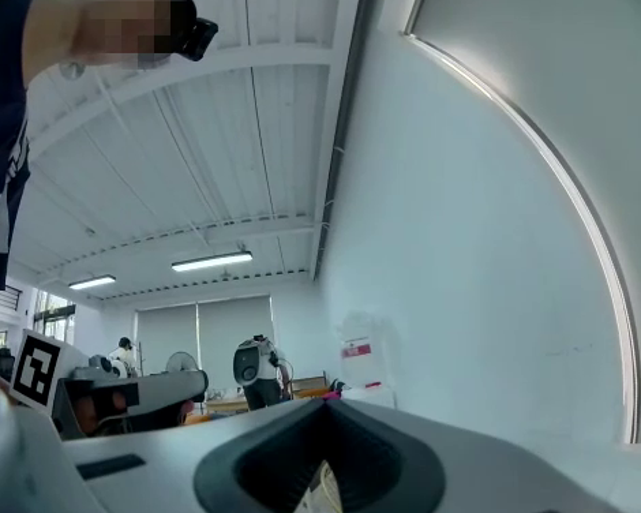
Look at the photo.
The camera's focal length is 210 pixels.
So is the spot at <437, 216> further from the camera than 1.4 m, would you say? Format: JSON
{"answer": false}
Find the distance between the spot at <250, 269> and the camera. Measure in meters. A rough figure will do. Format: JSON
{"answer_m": 4.2}
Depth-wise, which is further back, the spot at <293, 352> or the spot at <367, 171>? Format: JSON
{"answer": "spot at <293, 352>"}
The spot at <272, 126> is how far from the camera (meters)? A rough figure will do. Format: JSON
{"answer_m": 1.7}
